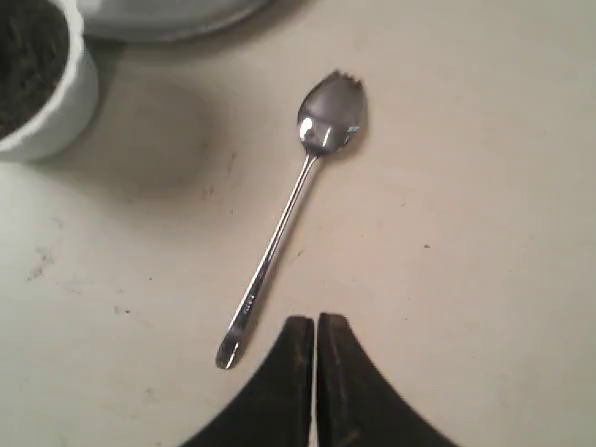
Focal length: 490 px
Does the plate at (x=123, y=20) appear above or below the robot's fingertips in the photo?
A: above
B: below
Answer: A
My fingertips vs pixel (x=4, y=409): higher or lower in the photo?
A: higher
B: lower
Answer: A
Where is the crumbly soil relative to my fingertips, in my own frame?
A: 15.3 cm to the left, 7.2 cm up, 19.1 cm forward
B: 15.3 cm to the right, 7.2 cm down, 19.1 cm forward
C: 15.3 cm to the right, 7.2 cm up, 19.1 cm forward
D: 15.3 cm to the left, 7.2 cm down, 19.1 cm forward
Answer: A
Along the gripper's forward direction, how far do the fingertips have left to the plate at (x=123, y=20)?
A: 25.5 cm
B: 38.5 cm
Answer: A
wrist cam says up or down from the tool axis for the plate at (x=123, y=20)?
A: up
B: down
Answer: A
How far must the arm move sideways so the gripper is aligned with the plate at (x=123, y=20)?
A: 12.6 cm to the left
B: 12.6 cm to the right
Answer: A
